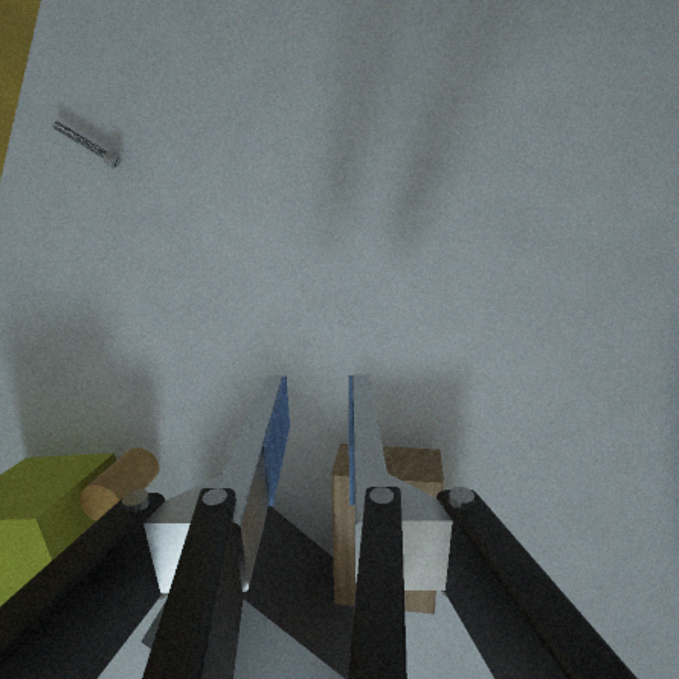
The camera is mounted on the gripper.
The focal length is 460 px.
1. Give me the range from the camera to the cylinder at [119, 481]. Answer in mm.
About 182mm.
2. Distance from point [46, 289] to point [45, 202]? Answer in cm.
3.4cm or so.
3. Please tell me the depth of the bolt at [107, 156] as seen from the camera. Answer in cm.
The bolt at [107, 156] sits about 16.3cm away.
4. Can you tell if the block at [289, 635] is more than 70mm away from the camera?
yes
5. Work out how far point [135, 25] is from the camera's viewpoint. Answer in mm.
155mm from the camera.
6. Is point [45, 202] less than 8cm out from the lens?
no
